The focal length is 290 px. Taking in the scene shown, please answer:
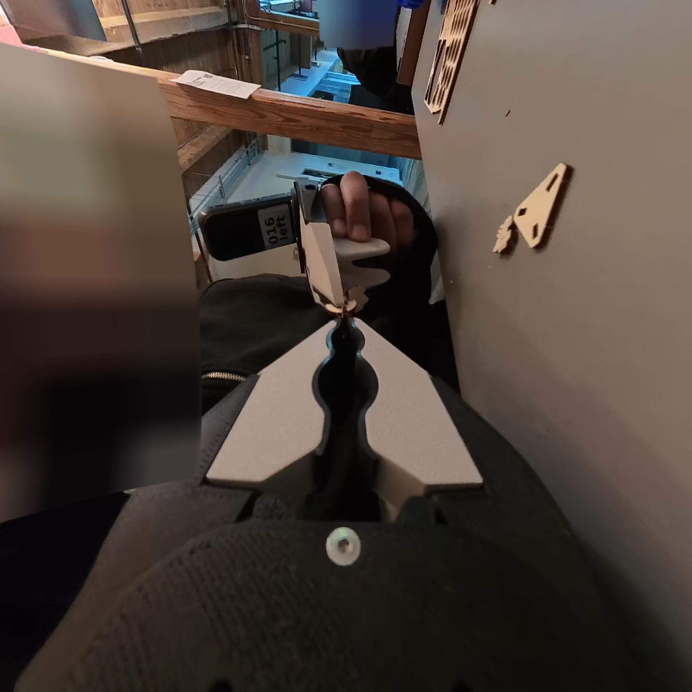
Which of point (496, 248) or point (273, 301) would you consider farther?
point (273, 301)

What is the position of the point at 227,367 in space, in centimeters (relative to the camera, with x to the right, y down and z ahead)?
(-12.2, 2.2, 30.0)

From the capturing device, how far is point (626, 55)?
0.295 ft

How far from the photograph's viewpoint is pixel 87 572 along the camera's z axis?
0.180 meters

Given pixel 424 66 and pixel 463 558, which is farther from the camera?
pixel 424 66

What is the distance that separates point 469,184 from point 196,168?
5686 mm

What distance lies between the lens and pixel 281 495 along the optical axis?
66mm

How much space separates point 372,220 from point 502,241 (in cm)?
12.1

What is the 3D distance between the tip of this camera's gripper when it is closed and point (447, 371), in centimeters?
9.1

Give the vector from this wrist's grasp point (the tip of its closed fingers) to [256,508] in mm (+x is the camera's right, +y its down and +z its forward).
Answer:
(-18, 47, -94)

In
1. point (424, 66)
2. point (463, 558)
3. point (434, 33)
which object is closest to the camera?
point (463, 558)

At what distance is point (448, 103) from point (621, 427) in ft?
1.144

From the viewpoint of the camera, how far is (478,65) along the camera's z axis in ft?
0.735

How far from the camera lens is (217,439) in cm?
7.3

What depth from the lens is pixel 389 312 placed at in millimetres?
335

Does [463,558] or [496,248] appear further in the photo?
[496,248]

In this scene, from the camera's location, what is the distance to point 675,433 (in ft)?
0.204

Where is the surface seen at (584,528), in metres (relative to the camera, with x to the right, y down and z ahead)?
(0.065, 0.050, 0.079)

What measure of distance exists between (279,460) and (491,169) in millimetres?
197

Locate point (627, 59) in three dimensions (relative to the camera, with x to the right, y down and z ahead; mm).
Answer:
(87, -88, 89)

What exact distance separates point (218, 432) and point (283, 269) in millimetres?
4722

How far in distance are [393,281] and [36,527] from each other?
12.89 inches

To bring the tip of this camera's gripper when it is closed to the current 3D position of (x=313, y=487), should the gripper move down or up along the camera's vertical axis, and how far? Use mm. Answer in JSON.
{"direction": "down", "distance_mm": 51}

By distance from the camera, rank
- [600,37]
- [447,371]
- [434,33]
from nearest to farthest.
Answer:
[600,37], [447,371], [434,33]

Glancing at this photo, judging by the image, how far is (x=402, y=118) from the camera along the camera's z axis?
5.516ft

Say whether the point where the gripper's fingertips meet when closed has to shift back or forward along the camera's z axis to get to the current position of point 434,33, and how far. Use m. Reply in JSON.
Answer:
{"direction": "forward", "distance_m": 0.302}

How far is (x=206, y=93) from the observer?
64.31 inches
